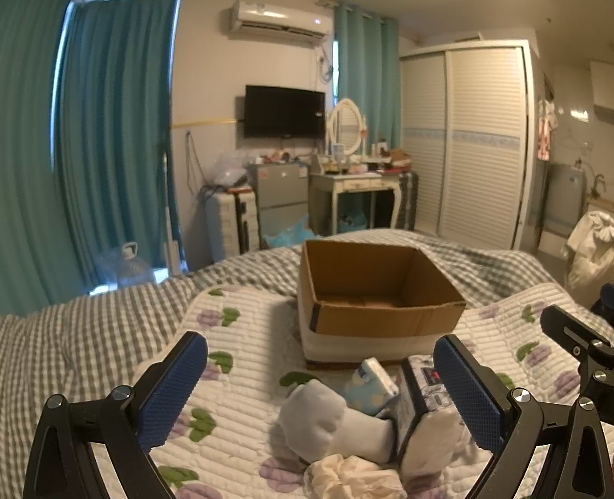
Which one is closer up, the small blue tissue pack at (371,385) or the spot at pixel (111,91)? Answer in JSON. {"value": "small blue tissue pack at (371,385)"}
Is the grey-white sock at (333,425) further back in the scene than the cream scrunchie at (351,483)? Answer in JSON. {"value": true}
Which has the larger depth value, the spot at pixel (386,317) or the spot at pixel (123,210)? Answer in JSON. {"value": "spot at pixel (123,210)"}
